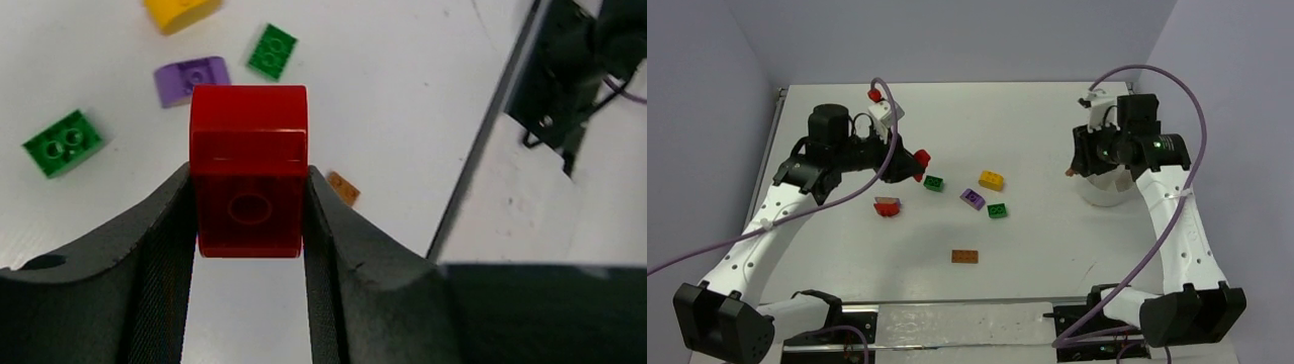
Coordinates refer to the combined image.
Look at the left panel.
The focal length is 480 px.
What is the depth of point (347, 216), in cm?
10.0
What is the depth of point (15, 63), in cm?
37.4
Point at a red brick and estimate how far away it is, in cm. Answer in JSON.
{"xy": [249, 137], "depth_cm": 12.2}
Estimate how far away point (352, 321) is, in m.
0.05
